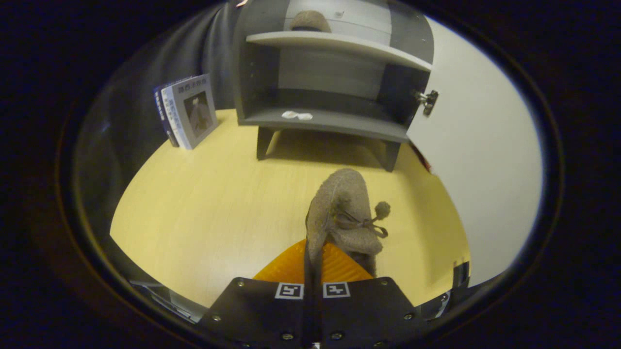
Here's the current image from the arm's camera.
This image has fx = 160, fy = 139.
Q1. is the small white scrap at x=294, y=114 nearer to camera compared to the metal hinge at x=427, y=101
Reply YES or NO.
A1. NO.

Q2. Distance between the yellow wooden floor at x=208, y=203 and the small white scrap at x=294, y=114 please
I need it in centimeters.
A2. Estimated: 28.7 cm.

Q3. Estimate the distance between the camera and the yellow wooden floor at x=208, y=203. I need it in centimeters.
A3. 28.3 cm or so.

Q4. Camera-wise, the point at x=258, y=125 or the point at x=363, y=65, which is closer?
A4. Closer: the point at x=258, y=125

Q5. what's the real distance the point at x=363, y=85 to the metal hinge at x=427, y=101
I need it in centimeters.
A5. Somewhere around 32.6 cm.

Q6. What's the distance from my viewpoint to the grey shoe cabinet at x=330, y=120? I need it in centimeters.
A6. Around 30.8 cm.

